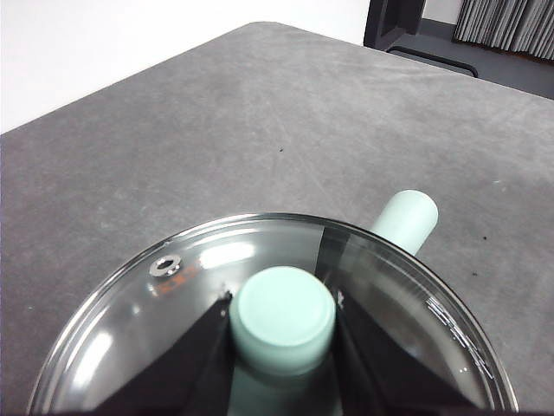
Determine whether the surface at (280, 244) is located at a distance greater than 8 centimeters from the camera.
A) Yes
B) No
A
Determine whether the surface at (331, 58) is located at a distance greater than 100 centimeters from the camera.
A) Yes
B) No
B
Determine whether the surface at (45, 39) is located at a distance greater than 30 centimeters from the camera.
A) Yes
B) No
A
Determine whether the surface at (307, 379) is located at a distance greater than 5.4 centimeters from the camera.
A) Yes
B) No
A
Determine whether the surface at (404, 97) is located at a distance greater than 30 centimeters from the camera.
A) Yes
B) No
A
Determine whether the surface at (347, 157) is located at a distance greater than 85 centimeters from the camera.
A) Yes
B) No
B
